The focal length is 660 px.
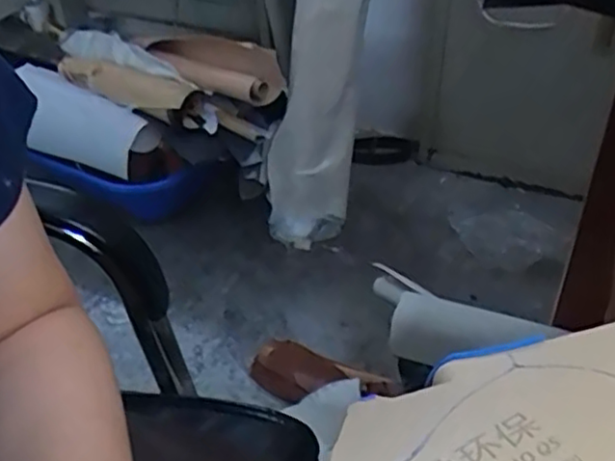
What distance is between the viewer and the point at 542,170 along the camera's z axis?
1.402 metres

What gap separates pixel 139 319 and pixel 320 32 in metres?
0.861

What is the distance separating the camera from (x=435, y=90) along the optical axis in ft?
4.940

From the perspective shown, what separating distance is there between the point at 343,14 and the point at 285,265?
50.7 cm

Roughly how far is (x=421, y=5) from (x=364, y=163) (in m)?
0.389

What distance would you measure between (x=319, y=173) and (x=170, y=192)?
0.308 meters

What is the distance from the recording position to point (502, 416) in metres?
0.236

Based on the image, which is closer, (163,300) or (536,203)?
(163,300)

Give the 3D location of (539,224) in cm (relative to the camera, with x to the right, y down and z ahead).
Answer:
(45.8, -1.2, 130.0)

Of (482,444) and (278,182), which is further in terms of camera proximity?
(278,182)

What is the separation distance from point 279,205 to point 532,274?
52.0 centimetres

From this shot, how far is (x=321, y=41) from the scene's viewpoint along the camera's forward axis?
126.8 cm

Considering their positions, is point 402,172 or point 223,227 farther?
point 402,172

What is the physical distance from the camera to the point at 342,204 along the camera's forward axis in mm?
1409

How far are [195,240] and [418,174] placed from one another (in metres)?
0.574

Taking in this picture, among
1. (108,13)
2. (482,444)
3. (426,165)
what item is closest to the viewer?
(482,444)

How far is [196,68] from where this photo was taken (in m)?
1.349

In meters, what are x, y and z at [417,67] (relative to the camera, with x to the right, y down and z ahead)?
(0.252, -0.373, 1.502)

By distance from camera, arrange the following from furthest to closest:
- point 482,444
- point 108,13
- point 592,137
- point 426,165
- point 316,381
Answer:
1. point 108,13
2. point 426,165
3. point 592,137
4. point 316,381
5. point 482,444

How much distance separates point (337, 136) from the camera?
131.3 centimetres

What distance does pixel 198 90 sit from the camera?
1331 millimetres

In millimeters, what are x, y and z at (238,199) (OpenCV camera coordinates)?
(-143, -65, 1367)

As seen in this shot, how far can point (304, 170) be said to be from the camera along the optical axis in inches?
53.39
